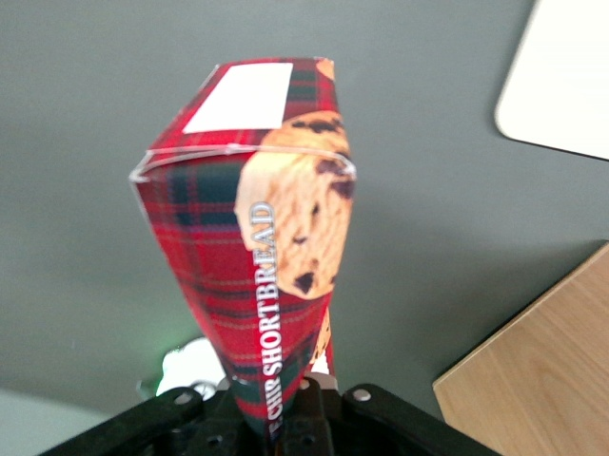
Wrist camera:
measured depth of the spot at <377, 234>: 21.3 inches
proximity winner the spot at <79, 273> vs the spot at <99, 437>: the spot at <99, 437>
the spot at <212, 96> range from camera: 3.4 inches
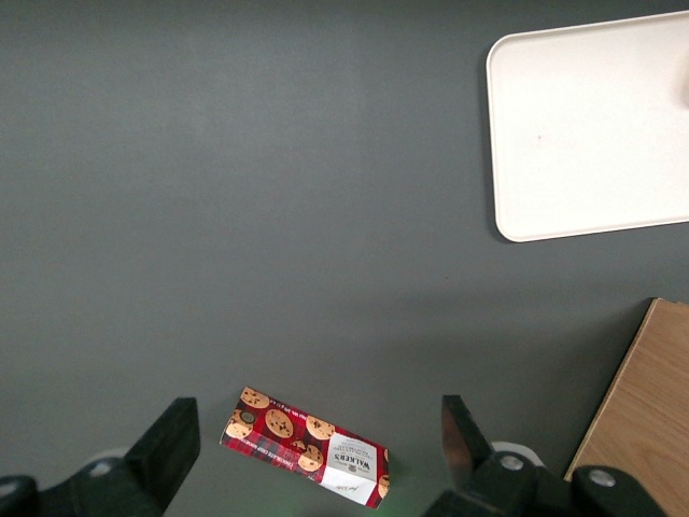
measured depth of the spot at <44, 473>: 25.6 inches
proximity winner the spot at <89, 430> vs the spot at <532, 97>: the spot at <532, 97>
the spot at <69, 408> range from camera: 24.9 inches
